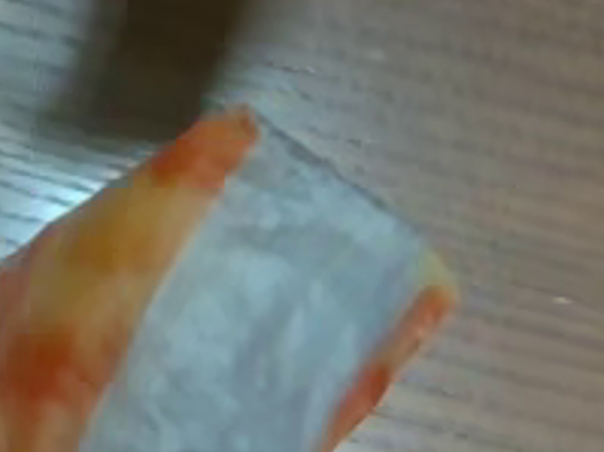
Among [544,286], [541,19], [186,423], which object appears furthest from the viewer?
[544,286]

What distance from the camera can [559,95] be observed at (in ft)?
0.529

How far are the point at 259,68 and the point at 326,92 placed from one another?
1.1 cm

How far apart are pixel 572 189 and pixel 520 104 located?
1.9 cm

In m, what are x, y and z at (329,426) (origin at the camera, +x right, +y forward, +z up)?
(0.002, 0.086, -0.017)

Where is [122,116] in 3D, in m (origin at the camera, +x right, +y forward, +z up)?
(-0.029, 0.154, 0.017)

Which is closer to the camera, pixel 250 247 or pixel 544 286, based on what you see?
pixel 250 247

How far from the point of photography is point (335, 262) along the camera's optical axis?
8.7cm

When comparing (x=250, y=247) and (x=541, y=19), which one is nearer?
(x=250, y=247)

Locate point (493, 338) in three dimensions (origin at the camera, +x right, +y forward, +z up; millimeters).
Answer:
(33, 185, -19)

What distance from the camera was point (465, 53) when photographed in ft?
0.511

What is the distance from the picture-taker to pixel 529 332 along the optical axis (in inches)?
7.28

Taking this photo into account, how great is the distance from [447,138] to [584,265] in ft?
0.116

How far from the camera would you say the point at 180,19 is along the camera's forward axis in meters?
0.148

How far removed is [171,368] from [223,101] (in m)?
0.082

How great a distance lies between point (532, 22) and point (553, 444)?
0.280ft

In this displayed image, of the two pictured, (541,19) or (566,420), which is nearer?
(541,19)

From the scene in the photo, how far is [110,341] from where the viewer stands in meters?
0.079

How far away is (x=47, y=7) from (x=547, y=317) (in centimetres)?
10.2

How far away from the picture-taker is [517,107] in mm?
162

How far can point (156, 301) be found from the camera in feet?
0.265

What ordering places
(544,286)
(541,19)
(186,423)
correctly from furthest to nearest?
(544,286) > (541,19) > (186,423)

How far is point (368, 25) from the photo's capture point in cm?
15.1
